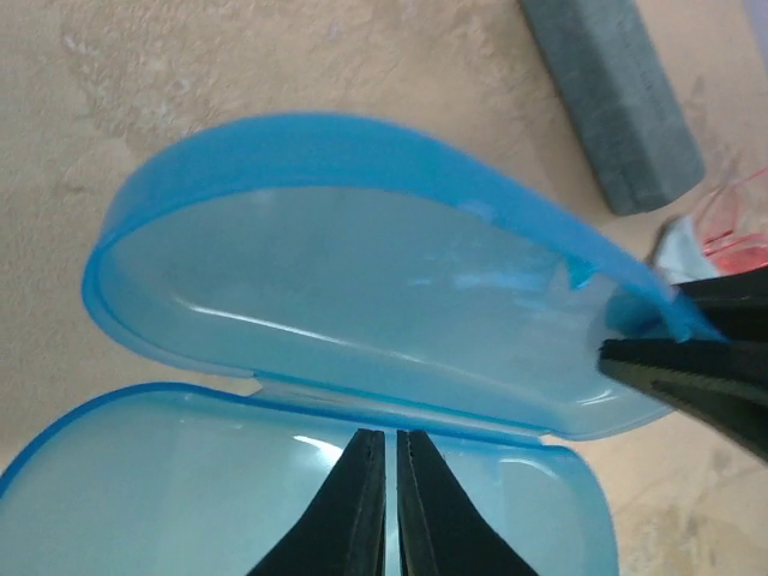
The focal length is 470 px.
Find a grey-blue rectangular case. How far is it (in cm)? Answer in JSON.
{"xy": [612, 96], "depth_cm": 27.2}
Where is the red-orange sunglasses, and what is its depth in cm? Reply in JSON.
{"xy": [742, 256], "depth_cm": 38.1}
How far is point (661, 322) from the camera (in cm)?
13.1
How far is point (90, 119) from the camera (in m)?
0.160
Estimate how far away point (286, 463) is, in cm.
16.8
